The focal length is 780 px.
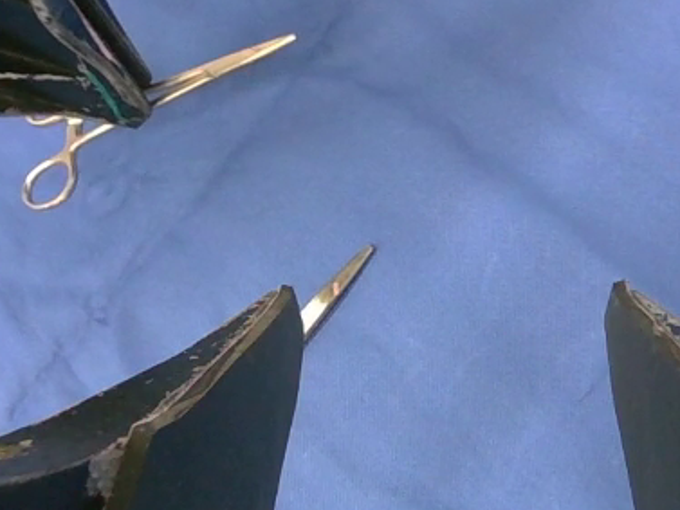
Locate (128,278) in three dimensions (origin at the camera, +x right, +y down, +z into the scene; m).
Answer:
(-0.081, 0.009, 0.322)

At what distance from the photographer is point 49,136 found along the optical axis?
1.189 feet

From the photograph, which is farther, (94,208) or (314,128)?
(94,208)

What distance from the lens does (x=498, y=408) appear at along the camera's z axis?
24.9 centimetres

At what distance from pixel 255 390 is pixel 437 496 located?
0.490 ft

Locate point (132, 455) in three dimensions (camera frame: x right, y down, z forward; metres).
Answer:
(-0.019, 0.019, 0.079)

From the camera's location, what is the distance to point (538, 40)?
281mm

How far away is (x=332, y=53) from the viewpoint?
316 millimetres

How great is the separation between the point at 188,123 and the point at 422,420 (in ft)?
0.53

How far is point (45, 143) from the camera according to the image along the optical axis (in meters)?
0.36

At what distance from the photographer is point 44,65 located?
0.27 metres

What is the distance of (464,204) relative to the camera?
10.79 inches

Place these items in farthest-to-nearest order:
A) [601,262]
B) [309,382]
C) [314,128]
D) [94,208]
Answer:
1. [94,208]
2. [314,128]
3. [309,382]
4. [601,262]

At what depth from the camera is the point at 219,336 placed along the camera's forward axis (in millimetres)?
121

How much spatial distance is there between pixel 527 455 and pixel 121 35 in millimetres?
201

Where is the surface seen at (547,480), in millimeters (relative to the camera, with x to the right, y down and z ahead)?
(64, 69, 236)

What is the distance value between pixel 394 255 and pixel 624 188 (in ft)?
0.28

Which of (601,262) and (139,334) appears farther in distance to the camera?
(139,334)

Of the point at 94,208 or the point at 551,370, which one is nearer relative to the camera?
the point at 551,370

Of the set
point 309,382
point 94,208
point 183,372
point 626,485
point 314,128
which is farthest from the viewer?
point 94,208

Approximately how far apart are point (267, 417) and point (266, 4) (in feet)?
0.82

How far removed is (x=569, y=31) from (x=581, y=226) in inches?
3.04

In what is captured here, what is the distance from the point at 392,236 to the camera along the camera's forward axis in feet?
0.92
